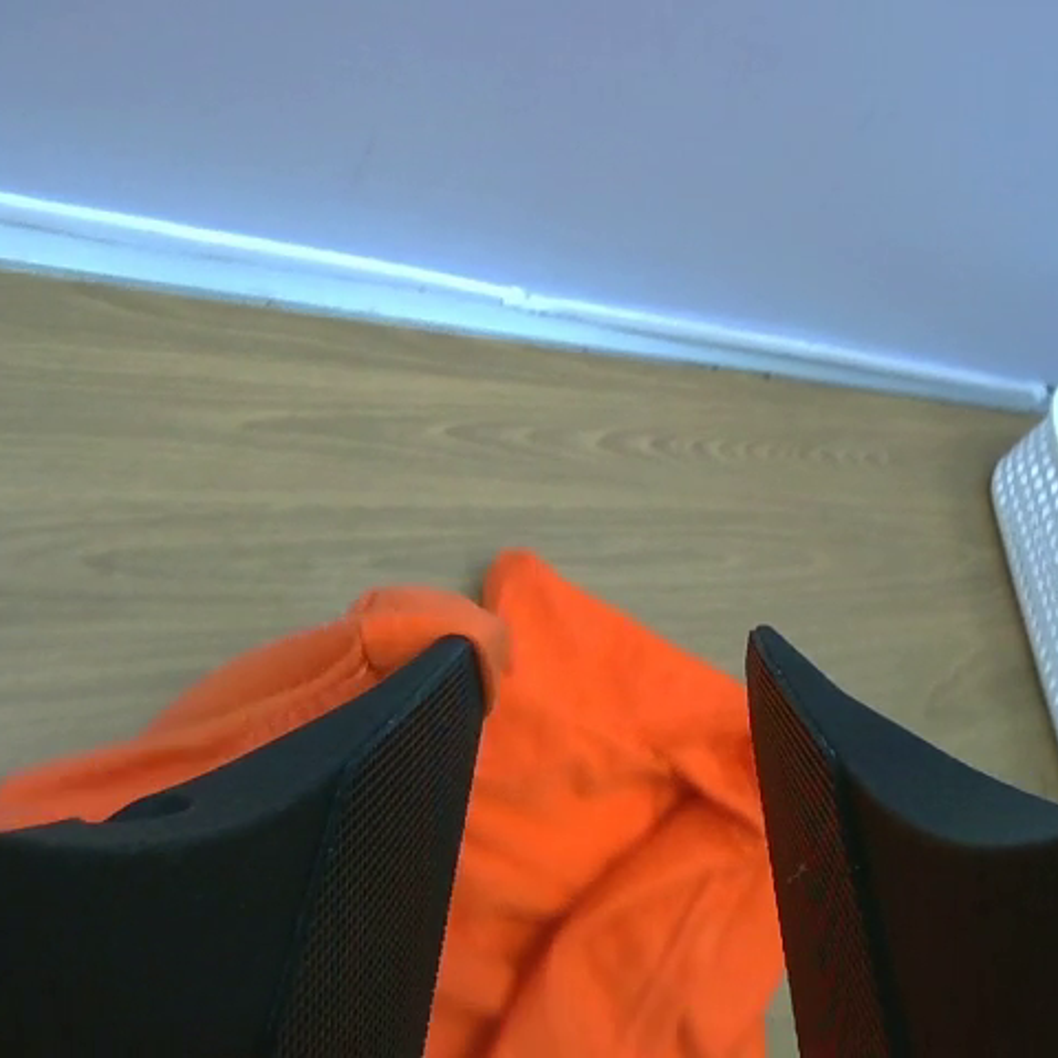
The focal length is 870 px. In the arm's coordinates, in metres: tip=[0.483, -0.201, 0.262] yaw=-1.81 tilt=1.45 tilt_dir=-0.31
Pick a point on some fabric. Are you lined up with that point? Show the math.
Fabric: at (613, 920)
Where the gripper would land if lowered straight down: (330, 871)
Offset right in the image ≈ 0.122 m
Offset up in the image ≈ -0.010 m
Image right, in the arm's axes = (cos(yaw), sin(yaw)) = (cos(-1.81), sin(-1.81)) = (-0.237, -0.972)
Image up, in the arm's axes = (-sin(yaw), cos(yaw)) = (0.972, -0.237)
Move = offset right · image right + offset up · image up = 0.122 · (-0.237, -0.972) + (-0.010) · (0.972, -0.237) = (-0.039, -0.116) m
Target = tip + move = (0.483, -0.201) + (-0.039, -0.116) = (0.444, -0.317) m
Distance to move = √((-0.039)² + (-0.116)²) = 0.122 m
Lined up (within 0.02 m)? 0.122 ≥ 0.02, so no
